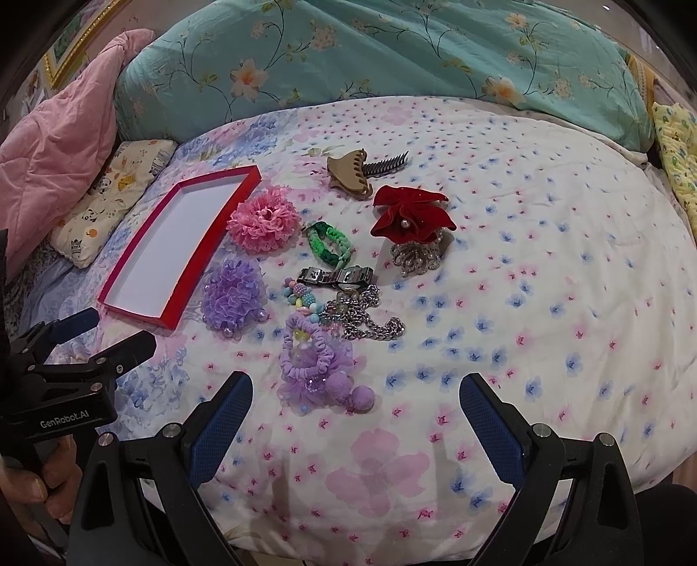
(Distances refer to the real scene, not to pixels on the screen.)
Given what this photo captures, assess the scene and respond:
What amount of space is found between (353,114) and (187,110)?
453mm

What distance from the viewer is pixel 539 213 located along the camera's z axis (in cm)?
24.3

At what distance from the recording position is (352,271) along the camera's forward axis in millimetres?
264

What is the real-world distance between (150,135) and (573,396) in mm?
1044

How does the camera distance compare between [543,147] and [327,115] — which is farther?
[327,115]

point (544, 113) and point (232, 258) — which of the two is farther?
point (544, 113)

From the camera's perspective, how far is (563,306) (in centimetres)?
17.4

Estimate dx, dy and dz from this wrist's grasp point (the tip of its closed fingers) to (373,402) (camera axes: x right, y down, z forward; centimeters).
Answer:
(1.2, 3.4, 4.4)

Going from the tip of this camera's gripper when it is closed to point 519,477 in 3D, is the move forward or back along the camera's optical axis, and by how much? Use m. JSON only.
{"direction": "back", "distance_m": 0.073}

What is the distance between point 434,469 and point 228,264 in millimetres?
261

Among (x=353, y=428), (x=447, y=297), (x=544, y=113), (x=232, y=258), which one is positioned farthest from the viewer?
(x=544, y=113)

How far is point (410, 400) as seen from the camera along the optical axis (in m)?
0.171

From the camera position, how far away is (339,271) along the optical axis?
270 mm

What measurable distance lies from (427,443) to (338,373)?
0.076 m

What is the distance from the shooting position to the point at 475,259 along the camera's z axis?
224 mm

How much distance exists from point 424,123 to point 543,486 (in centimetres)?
55.3

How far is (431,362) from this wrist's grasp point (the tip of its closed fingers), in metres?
0.076

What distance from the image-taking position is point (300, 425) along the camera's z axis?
0.599 feet

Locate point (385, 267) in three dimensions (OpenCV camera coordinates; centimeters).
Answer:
(3.0, -3.0, 25.5)

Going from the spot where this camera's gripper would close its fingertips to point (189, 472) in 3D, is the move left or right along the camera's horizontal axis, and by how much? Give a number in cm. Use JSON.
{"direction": "left", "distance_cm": 5.0}

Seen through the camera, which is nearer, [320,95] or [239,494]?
[239,494]

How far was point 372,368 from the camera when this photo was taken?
0.195 metres

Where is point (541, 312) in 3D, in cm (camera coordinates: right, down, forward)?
(15.0, 1.1, 17.8)

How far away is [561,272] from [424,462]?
202mm

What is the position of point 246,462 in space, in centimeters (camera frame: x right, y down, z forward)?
(-8.7, 13.3, 17.4)

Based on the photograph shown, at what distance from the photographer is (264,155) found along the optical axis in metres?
0.454

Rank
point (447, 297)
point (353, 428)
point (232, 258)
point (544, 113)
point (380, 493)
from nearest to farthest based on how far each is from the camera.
point (380, 493) → point (353, 428) → point (447, 297) → point (232, 258) → point (544, 113)
